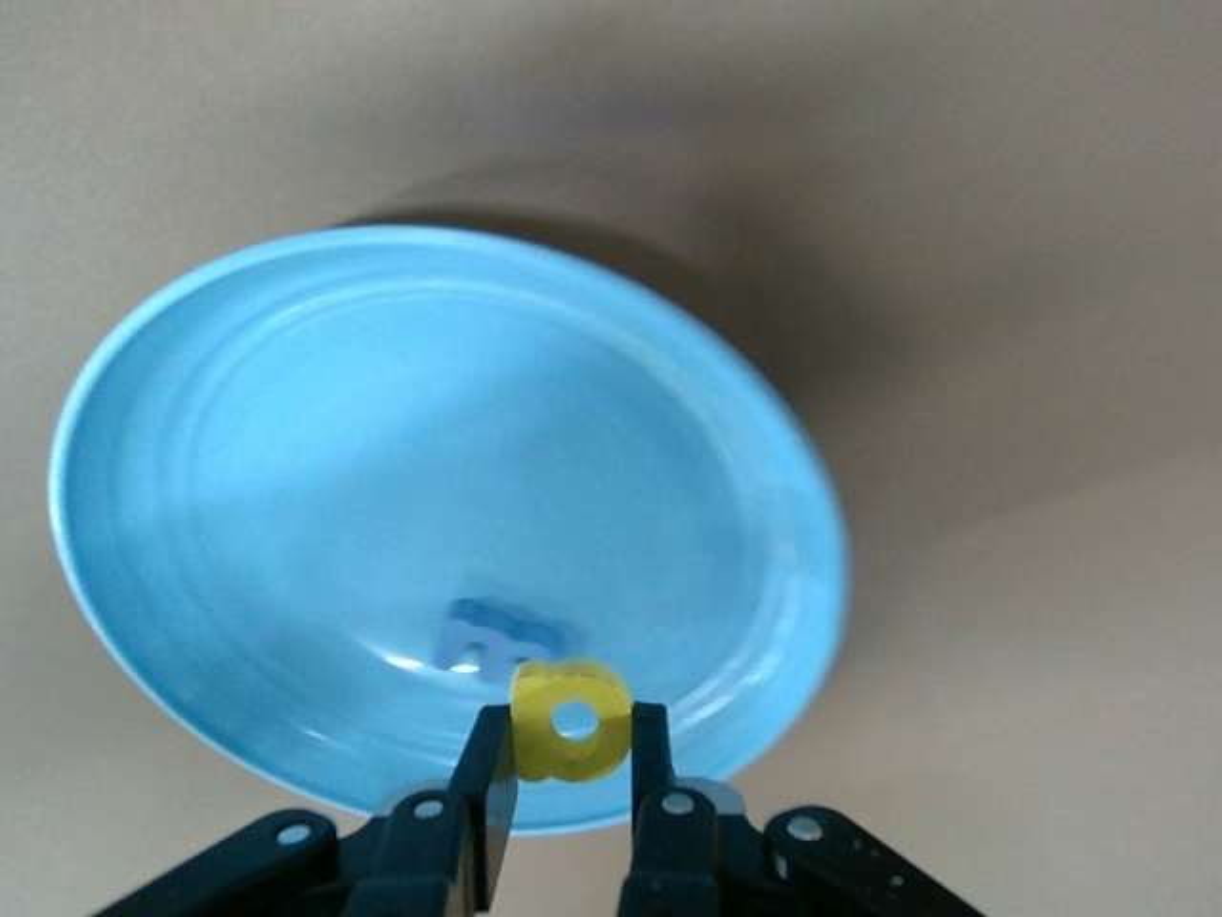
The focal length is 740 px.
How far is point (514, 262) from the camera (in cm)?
14.5
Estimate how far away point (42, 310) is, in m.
0.175
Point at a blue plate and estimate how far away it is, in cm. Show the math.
Pixel: (375, 467)
Endpoints: (60, 548), (826, 474)
Size in the image = √((826 - 60)² + (548 - 474)²) = 770 px
True size ≈ 18.4 cm
Depth = focal length · true size / size in the image = 740 · 18.4 / 770 = 17.7 cm
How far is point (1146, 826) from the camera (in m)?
0.271
